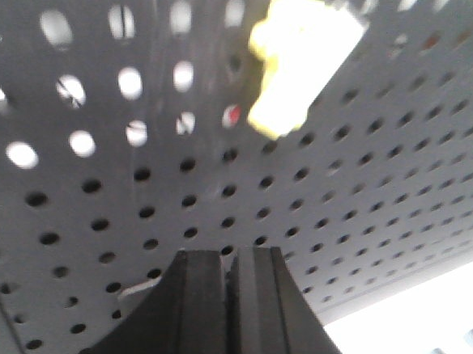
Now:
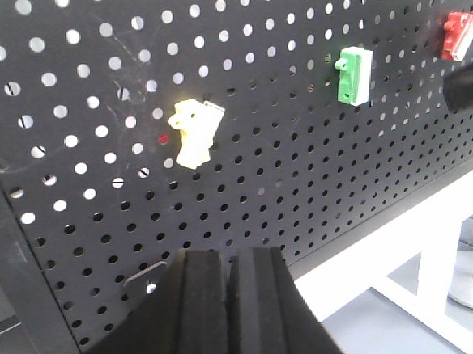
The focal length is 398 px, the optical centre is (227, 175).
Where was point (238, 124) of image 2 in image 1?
[363, 69]
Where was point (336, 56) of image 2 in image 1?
out of view
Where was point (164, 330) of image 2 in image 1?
on the gripper
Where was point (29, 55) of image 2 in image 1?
out of view
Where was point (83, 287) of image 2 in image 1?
[50, 294]
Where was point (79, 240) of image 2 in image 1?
[53, 221]
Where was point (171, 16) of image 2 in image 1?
out of view
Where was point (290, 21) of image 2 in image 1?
out of view
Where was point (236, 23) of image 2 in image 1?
out of view
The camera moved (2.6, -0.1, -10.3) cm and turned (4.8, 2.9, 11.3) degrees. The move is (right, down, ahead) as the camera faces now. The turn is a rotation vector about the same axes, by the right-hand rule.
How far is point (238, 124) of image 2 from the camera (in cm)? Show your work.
In image 1: (363, 69)
Lens distortion: small
With the camera's turn undone = (363, 69) rotated by (-4.8, -2.9, -11.3) degrees = (319, 83)
Parallax in x = 319 − 238 = 81 px
Pixels from centre = 319 − 227 = 92 px
Depth = (focal length × move right − pixels from centre × move ahead) / parallax = (398 × 2.6 − 92 × (-10.3)) / 81 = (1034.8 − (-947.6)) / 81 = 1982.4 / 81 = 24.5 cm
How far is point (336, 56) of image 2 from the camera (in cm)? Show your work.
In image 1: out of view, so can't triangulate
Depth by eye ≈ 27.6 cm
